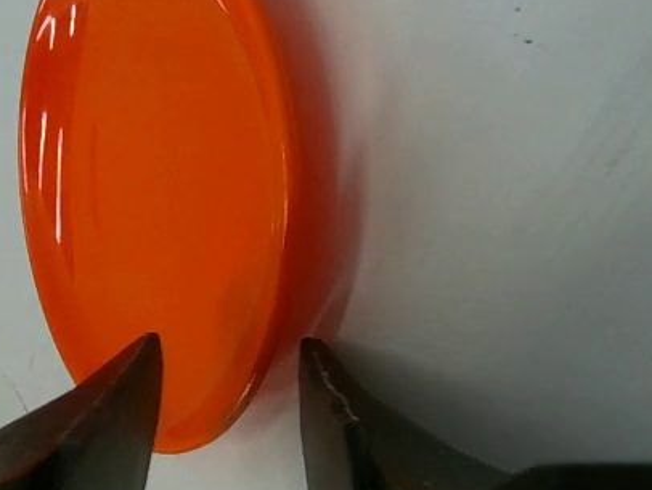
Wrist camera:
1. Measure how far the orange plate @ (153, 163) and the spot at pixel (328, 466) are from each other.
About 12 cm
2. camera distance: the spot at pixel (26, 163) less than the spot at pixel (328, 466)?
No
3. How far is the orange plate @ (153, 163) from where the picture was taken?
About 18 cm
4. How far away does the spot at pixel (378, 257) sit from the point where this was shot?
About 13 cm
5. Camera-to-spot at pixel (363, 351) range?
About 14 cm
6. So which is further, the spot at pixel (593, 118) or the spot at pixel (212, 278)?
The spot at pixel (212, 278)
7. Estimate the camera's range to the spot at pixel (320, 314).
About 15 cm
